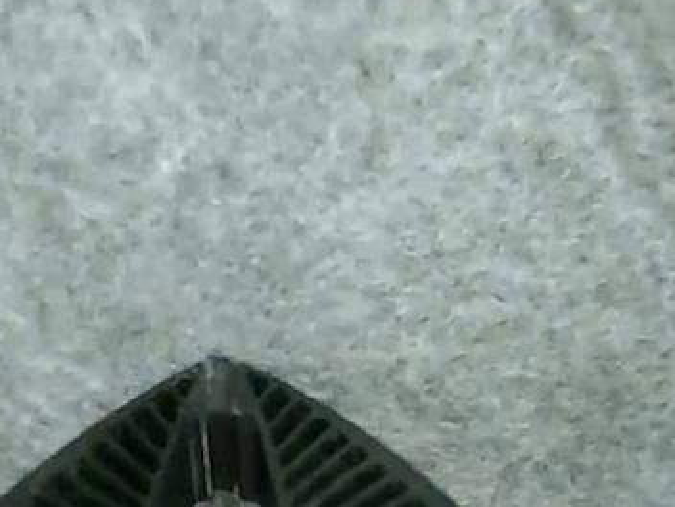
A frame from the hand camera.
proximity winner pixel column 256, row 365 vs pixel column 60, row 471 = pixel column 60, row 471
